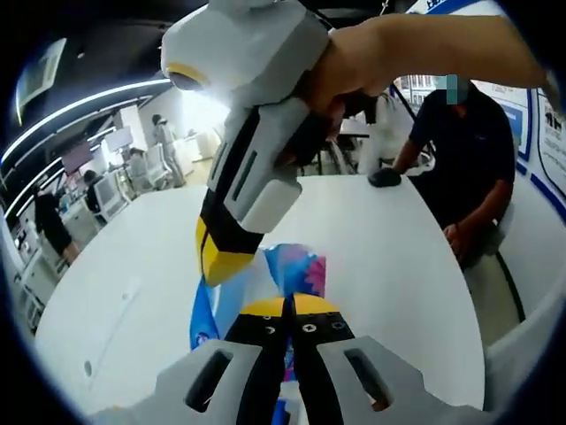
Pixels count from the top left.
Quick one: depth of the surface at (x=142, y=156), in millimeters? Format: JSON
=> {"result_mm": 1959}
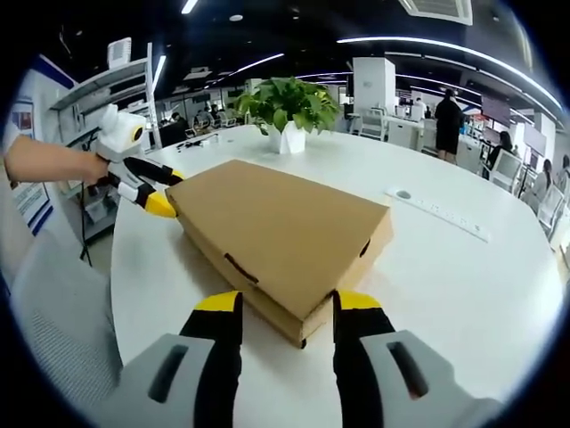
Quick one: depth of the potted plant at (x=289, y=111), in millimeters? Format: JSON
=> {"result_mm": 561}
